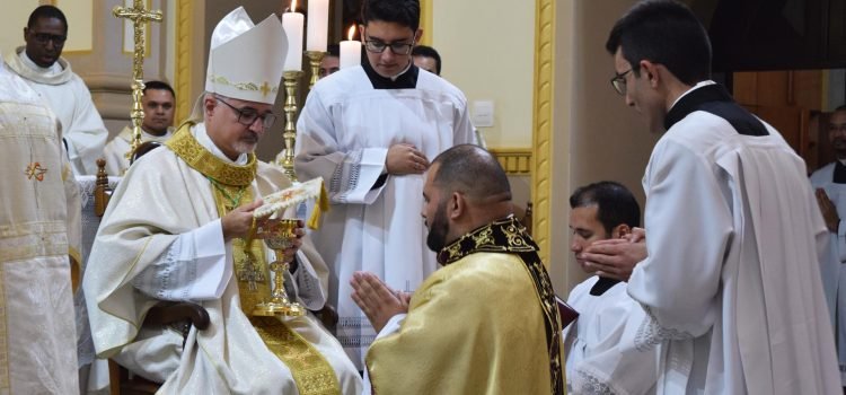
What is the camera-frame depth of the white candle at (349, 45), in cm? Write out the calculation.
Opposite edges: (351, 25), (351, 66)
Actual span across the line of sight ~ 17.1 cm
Apparent span = 66 - 25 = 41 px
Focal length ~ 1280 px
Distance from the camera = focal length * actual span / apparent span = 1280 * 17.1 / 41 = 533.9 cm
